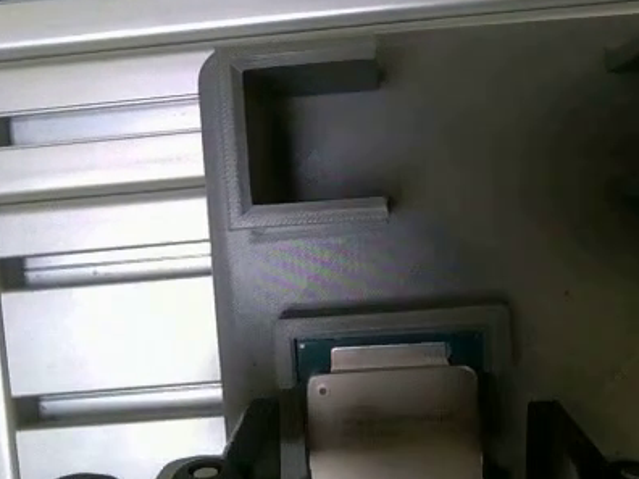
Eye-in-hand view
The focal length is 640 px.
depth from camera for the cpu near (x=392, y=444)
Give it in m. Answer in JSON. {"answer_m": 0.151}
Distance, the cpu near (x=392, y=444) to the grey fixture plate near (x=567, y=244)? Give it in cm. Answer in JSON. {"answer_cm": 6.6}
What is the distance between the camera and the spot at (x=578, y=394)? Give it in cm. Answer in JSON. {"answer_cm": 16.2}
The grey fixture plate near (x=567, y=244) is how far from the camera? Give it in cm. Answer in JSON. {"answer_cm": 15.9}
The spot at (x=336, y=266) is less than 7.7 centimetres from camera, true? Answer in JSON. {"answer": false}
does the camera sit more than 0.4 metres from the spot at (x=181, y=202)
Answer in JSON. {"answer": false}
